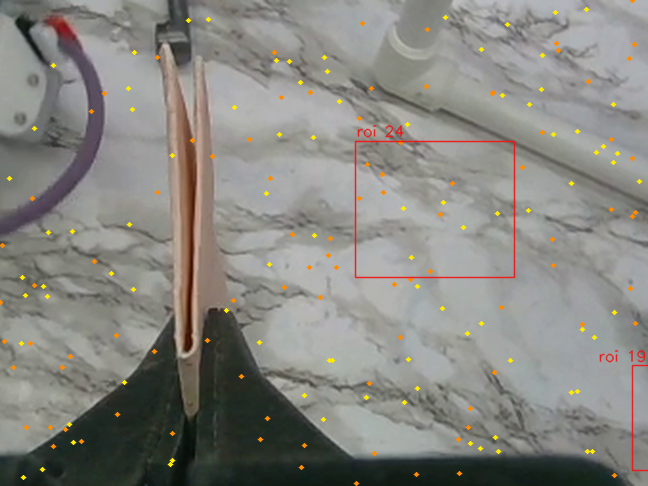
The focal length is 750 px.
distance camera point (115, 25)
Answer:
Maybe 481 millimetres.
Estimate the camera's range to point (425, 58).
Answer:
It's 457 millimetres away.
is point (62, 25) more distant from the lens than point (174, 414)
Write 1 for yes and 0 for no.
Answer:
1
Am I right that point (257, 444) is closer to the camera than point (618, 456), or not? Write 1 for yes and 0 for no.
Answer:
1
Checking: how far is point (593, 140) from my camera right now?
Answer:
It's about 481 millimetres away.
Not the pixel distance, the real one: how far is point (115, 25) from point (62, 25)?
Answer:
About 117 millimetres, straight-line.
